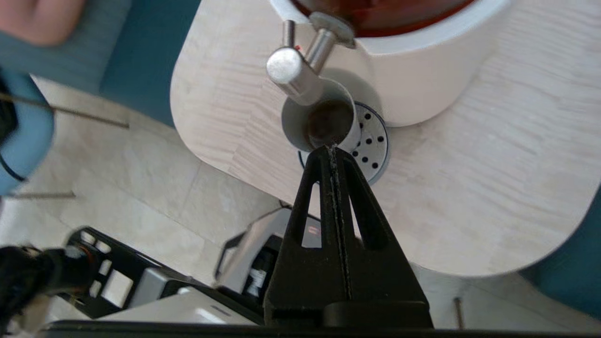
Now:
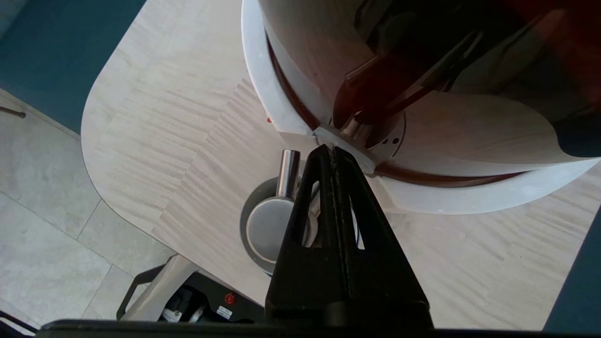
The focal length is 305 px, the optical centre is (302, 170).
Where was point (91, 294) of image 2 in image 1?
[193, 265]
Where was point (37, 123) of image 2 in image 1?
[138, 131]
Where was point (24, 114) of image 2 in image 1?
[128, 126]
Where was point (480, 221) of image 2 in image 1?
[509, 122]
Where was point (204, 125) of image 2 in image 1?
[257, 82]
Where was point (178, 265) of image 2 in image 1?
[257, 231]
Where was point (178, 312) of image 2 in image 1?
[262, 271]
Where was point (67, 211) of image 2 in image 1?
[168, 199]
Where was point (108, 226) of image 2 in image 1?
[199, 207]
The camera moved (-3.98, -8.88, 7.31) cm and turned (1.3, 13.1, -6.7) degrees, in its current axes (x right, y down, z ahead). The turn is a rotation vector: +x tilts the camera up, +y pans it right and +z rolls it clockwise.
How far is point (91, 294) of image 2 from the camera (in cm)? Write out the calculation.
Same point in image 1: (193, 265)
Lens distortion: small
With the camera's turn undone = (193, 265) rotated by (-1.3, -13.1, 6.7) degrees = (92, 265)
Shift in y = 265 − 294 = -29 px
Pixels from centre = 265 − 170 = 95 px
Depth = (focal length × move down − pixels from centre × move ahead) ÷ shift = (305 × (-8.88) − 95 × 7.31) ÷ (-29) = (-2708.4 − 694.45) ÷ (-29) = -3402.85 ÷ (-29) = 117.3 cm
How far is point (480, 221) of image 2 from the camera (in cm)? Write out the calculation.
Same point in image 1: (509, 122)
Lens distortion: small
With the camera's turn undone = (509, 122) rotated by (-1.3, -13.1, 6.7) degrees = (422, 152)
Shift in y = 152 − 221 = -69 px
Pixels from centre = 152 − 170 = -18 px
Depth = (focal length × move down − pixels from centre × move ahead) ÷ shift = (305 × (-8.88) − (-18) × 7.31) ÷ (-69) = (-2708.4 − (-131.58)) ÷ (-69) = -2576.82 ÷ (-69) = 37.3 cm
